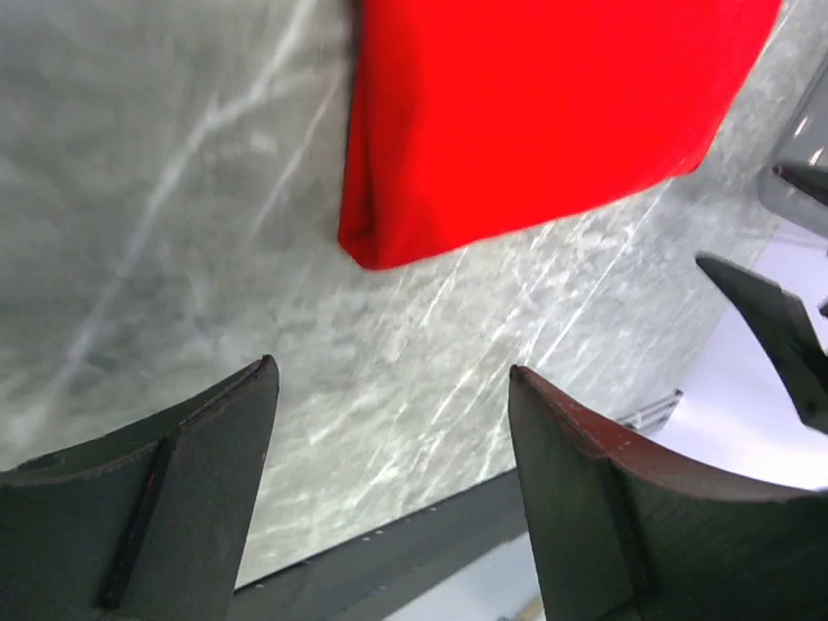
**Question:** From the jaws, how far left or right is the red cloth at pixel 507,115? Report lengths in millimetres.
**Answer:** 37 millimetres to the right, roughly.

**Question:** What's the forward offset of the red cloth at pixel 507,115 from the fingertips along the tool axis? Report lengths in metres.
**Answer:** Around 0.080 metres to go.

